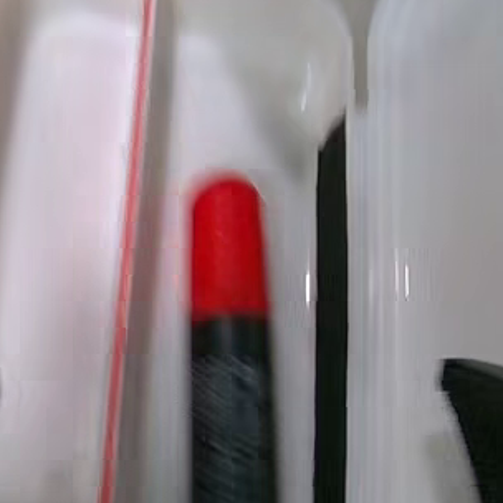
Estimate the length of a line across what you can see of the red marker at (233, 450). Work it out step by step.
Actual span ≈ 1.6 cm
Edge pixels: (193, 451), (274, 449)
Span in pixels = √((274 - 193)² + (451 - 449)²) = 81 px
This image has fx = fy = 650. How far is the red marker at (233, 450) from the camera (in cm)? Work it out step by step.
Distance from the camera = focal length · actual span / span in pixels = 650 · 1.6 / 81 = 12.8 cm
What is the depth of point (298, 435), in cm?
14.2
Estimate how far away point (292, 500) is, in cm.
13.9
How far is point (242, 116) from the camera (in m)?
0.159
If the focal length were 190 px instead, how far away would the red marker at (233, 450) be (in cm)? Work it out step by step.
Distance from the camera = focal length · actual span / span in pixels = 190 · 1.6 / 81 = 3.8 cm
